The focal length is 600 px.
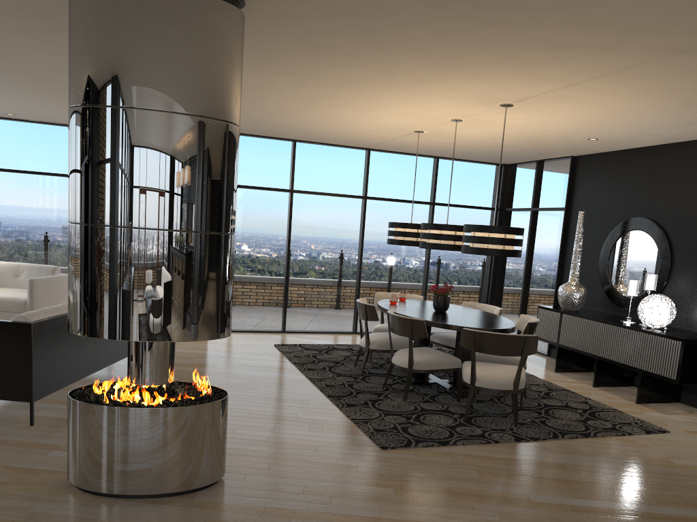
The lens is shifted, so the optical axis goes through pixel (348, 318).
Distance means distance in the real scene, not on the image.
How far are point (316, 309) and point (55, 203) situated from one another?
404 cm

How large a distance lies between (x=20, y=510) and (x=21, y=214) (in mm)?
6650

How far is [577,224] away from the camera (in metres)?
7.31

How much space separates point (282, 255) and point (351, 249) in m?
1.05

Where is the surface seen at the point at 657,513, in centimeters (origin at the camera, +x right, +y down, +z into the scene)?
(186, 117, 361)

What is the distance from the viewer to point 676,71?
13.0 feet

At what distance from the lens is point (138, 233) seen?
121 inches

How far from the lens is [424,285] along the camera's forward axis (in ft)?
30.6

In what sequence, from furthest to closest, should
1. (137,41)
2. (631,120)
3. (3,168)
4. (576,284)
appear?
(3,168)
(576,284)
(631,120)
(137,41)

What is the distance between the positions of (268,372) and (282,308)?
2.49 metres

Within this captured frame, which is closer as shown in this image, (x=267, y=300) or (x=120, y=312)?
(x=120, y=312)

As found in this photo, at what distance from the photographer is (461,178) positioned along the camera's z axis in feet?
30.4

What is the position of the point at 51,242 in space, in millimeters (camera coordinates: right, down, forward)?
(-4308, -1096, 8712)

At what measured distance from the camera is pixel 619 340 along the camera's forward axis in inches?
252

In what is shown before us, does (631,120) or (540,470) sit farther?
(631,120)

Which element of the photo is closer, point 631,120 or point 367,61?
point 367,61

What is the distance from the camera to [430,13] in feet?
10.6

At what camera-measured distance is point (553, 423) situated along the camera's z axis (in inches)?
205

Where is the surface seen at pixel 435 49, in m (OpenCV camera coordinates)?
(0.56, -1.73, 3.85)

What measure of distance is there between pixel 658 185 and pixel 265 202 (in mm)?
4924

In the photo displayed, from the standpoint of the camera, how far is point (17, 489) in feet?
11.0

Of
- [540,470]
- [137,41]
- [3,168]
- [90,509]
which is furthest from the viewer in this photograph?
[3,168]

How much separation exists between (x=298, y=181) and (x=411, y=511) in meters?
6.02
